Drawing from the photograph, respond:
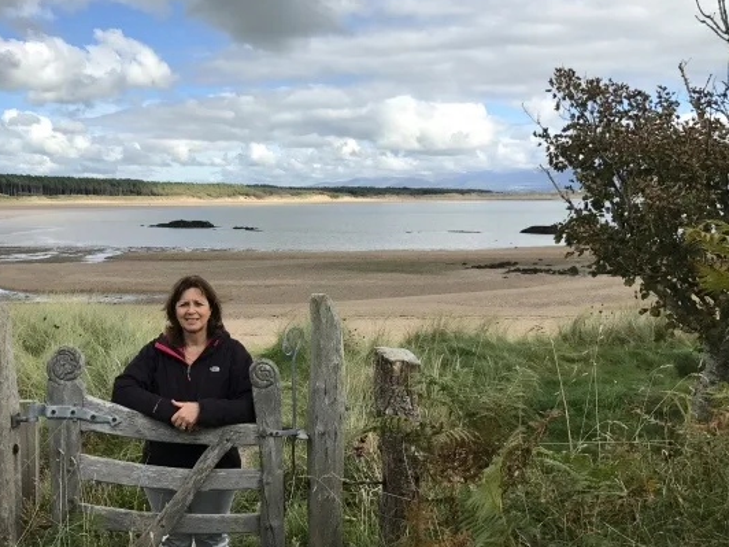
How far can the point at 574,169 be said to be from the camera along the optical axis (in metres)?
8.26

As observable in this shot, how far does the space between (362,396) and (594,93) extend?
3634mm

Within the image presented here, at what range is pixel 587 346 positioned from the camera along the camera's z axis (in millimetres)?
12177

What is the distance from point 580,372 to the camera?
10.1 meters

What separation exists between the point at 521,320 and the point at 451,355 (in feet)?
27.6

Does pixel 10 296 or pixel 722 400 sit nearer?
pixel 722 400

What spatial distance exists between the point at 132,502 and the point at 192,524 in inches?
73.2

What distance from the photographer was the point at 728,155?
7.35 m

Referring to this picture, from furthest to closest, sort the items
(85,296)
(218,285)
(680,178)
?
(218,285)
(85,296)
(680,178)

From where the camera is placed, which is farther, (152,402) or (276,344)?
(276,344)

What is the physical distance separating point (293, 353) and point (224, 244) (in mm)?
49252

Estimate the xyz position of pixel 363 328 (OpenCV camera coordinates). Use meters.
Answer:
(-0.02, 1.07, 16.50)

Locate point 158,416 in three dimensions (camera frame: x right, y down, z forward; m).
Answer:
(-1.04, 0.72, 4.25)

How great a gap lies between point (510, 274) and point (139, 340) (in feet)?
75.7

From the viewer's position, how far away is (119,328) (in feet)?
41.1

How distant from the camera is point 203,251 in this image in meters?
45.2

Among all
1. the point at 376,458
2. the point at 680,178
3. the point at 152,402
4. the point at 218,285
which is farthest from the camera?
the point at 218,285

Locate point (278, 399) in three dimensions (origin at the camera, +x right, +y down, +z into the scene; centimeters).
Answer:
(-45, 66, 440)

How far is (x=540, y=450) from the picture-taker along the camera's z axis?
3507mm

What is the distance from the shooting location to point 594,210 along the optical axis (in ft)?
26.6

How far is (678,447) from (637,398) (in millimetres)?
4289

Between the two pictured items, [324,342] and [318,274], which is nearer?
[324,342]

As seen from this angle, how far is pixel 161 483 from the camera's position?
4.31 metres
